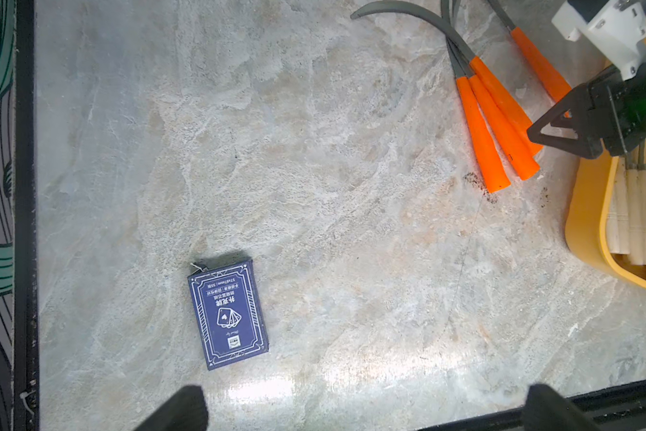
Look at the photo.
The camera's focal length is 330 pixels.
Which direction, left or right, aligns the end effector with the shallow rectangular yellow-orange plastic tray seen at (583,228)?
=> right
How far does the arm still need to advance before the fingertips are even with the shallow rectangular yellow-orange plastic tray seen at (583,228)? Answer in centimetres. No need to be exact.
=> about 30 cm
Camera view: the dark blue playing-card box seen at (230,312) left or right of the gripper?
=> left
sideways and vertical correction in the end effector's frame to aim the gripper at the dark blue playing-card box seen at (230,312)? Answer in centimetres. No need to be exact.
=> 13 cm left, 14 cm down
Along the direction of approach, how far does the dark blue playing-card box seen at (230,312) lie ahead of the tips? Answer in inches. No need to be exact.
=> about 7 in
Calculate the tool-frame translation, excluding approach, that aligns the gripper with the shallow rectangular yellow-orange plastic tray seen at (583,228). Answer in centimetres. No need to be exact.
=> 28 cm right, 12 cm down
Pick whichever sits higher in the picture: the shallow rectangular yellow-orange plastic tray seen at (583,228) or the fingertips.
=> the shallow rectangular yellow-orange plastic tray seen at (583,228)
